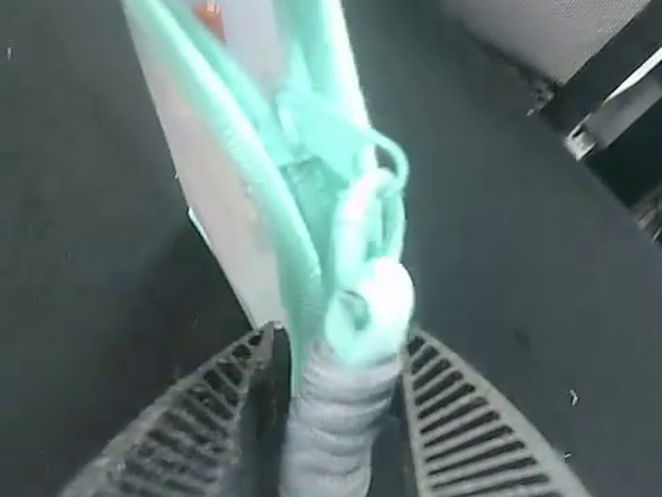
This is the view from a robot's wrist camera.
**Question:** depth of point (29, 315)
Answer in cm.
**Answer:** 26.1cm.

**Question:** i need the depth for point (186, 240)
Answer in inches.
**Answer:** 12.0in.

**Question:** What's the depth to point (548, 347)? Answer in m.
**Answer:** 0.371m.

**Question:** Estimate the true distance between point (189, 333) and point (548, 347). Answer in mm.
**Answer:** 213mm.

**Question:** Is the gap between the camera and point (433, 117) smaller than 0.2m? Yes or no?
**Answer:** No.

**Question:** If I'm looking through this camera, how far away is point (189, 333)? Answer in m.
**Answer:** 0.283m.

